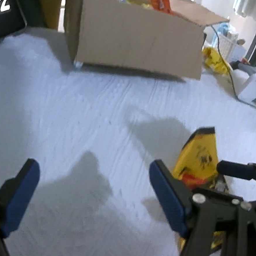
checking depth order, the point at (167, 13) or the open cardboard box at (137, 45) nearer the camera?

the open cardboard box at (137, 45)

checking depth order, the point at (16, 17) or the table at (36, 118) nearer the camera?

the table at (36, 118)

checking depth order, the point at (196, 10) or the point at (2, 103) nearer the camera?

the point at (2, 103)

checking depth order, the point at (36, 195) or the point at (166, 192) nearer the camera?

the point at (166, 192)

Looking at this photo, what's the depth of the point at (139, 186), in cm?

18.7 cm

